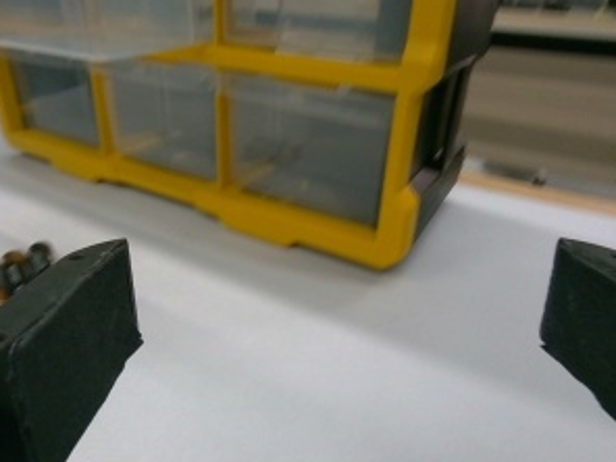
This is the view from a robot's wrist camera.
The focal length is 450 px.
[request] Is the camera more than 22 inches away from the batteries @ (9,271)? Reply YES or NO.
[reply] NO
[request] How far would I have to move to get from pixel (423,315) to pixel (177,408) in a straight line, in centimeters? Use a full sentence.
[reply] The vector from pixel (423,315) to pixel (177,408) has a length of 13 centimeters.
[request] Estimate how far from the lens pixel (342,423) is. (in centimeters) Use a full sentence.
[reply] From the lens, pixel (342,423) is about 18 centimeters away.
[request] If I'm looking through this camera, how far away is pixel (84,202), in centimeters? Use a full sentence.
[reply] The distance between the lens and pixel (84,202) is 34 centimeters.
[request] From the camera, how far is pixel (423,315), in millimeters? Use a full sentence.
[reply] The distance between the lens and pixel (423,315) is 240 millimeters.
